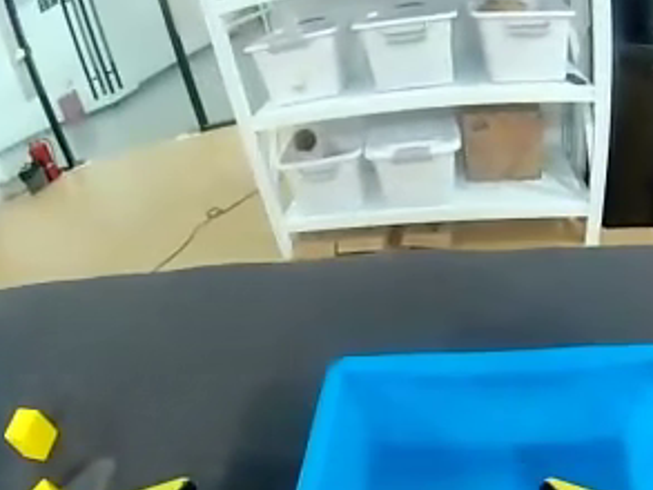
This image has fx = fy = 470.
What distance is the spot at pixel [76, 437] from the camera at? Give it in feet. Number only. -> 1.1
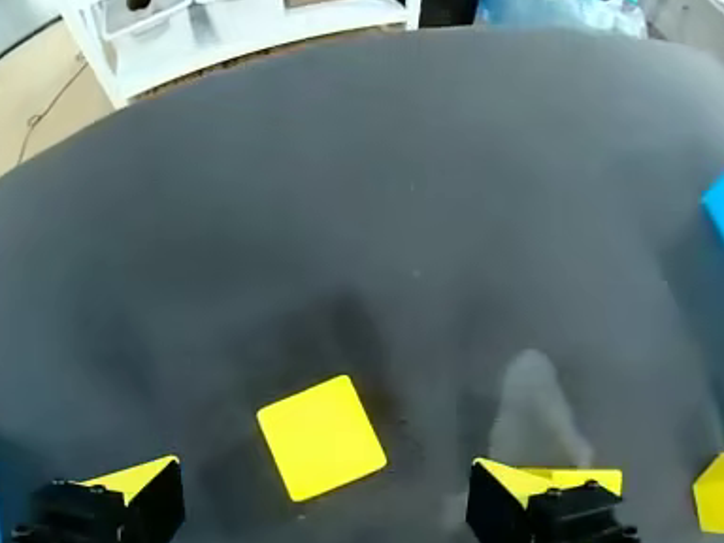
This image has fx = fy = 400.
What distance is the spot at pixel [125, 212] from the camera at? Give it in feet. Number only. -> 0.6
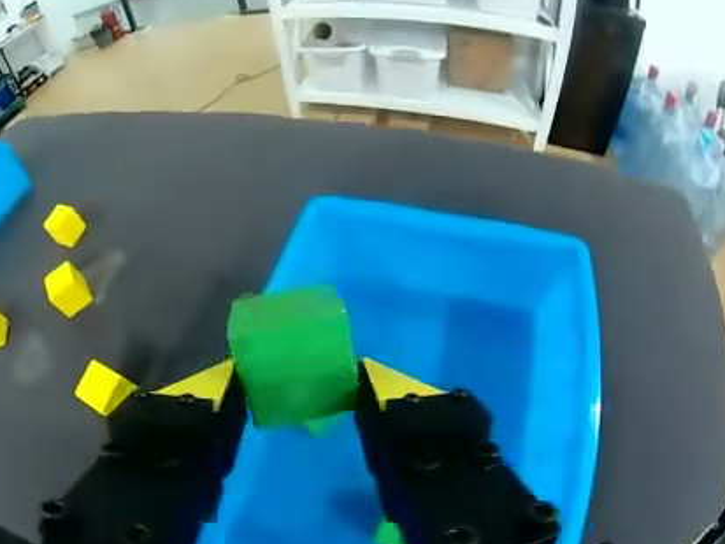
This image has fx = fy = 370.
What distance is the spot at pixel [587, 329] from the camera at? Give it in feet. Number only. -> 0.5
